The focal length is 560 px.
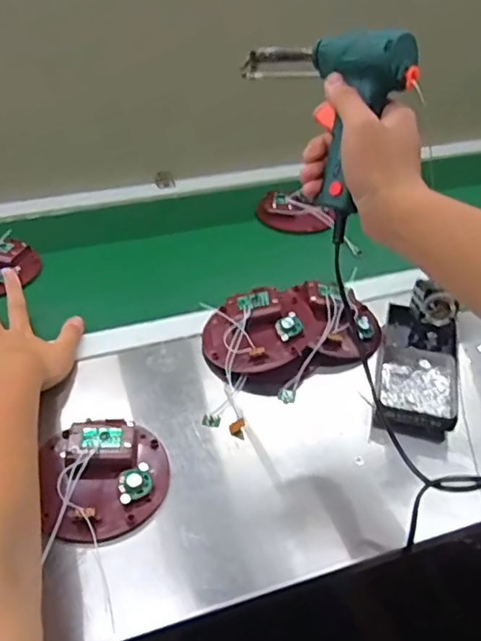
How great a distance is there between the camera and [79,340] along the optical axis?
621 mm

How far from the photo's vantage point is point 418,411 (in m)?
0.557

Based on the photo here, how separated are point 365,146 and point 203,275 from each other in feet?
1.602

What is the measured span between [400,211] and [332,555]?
45.1 cm

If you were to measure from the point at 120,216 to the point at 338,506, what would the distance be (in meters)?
0.532

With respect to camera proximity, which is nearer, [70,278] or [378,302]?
[378,302]

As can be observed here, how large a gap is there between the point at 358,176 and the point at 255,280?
44.8 centimetres

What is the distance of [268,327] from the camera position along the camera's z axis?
61.0 cm

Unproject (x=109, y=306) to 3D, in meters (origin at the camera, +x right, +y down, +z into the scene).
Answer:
(-0.205, -0.022, 0.876)

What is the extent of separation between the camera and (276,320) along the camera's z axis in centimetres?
61.9

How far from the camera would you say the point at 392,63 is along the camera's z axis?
44.8 cm

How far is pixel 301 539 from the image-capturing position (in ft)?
2.275

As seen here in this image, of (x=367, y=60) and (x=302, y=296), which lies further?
(x=302, y=296)

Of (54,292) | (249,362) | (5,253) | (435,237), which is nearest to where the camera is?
(435,237)

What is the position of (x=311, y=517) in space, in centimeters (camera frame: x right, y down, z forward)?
(8.8, 24.7, 70.2)

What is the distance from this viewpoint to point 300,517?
27.72 inches

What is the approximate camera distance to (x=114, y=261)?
88.0cm

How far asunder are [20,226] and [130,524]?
1.793ft

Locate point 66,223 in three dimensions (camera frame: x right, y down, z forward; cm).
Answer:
(-26.6, -14.8, 85.7)

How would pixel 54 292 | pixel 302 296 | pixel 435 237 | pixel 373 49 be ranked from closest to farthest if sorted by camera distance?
pixel 435 237 < pixel 373 49 < pixel 302 296 < pixel 54 292

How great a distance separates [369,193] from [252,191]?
43.8 cm

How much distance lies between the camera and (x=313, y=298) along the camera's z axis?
648 mm

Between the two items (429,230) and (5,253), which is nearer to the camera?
(429,230)
